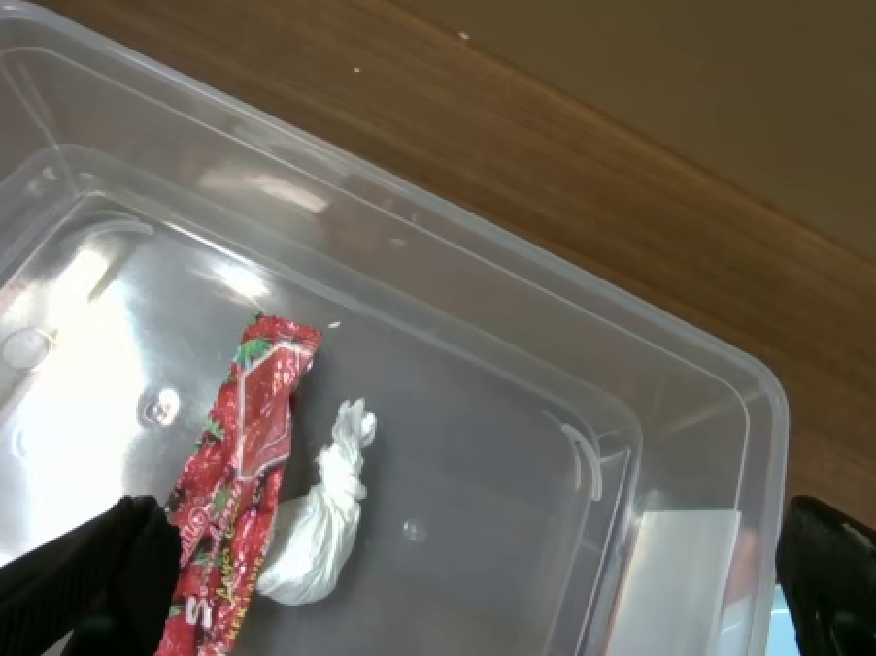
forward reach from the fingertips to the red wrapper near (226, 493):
11.4 centimeters
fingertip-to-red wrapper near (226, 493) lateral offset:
Left: 9.7 centimeters
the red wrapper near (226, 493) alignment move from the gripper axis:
Left: 9.7 centimeters, down: 9.8 centimeters
